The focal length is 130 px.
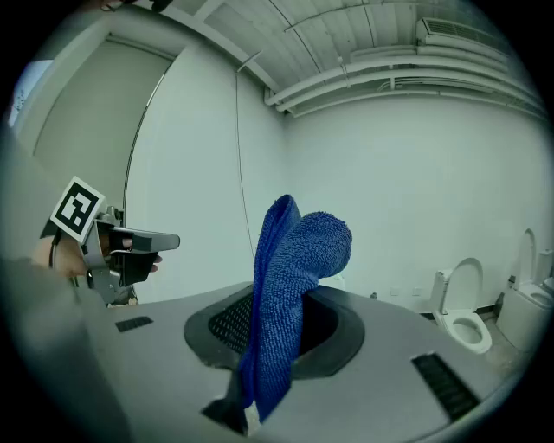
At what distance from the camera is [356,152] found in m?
1.18

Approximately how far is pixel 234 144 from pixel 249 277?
45.38 inches

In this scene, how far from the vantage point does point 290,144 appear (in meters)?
1.64

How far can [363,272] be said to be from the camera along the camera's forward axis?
46.30 inches

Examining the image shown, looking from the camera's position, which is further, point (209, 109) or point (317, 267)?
point (209, 109)

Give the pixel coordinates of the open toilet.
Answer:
[462,317]

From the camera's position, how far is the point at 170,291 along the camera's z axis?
1.824ft

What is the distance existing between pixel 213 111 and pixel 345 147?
1327 mm

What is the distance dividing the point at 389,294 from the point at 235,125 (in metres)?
2.21

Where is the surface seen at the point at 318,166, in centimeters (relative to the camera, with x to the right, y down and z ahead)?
(48.2, -61.7, 143.1)

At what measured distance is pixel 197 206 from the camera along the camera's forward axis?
0.74 m

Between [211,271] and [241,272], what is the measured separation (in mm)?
276

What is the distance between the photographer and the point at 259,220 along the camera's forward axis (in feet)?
4.00

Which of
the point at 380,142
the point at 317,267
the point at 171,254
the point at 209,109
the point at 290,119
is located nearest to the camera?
the point at 317,267

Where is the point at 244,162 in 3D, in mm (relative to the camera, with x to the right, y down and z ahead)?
(-289, -494, 1060)

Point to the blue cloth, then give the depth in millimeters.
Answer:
(291, 285), 77 millimeters

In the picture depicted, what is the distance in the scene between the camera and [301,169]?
5.126ft

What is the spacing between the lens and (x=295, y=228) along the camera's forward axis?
0.314 feet

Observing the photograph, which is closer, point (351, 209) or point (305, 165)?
point (351, 209)
